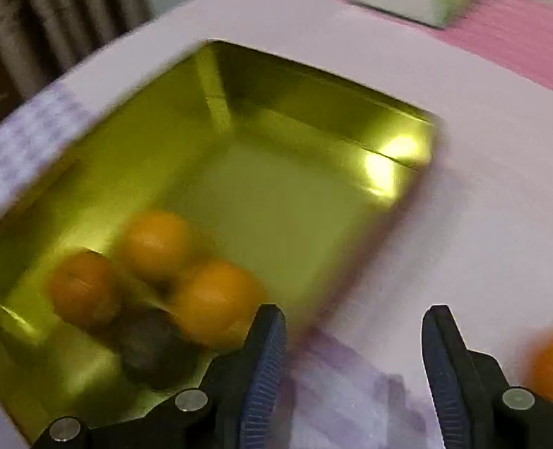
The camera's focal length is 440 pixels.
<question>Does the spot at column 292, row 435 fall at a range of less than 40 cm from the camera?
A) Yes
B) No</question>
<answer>A)</answer>
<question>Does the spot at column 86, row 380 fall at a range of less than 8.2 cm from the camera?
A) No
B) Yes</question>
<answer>A)</answer>
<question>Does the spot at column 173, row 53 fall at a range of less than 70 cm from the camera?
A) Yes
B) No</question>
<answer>A)</answer>
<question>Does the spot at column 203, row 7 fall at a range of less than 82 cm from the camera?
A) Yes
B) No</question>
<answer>A)</answer>
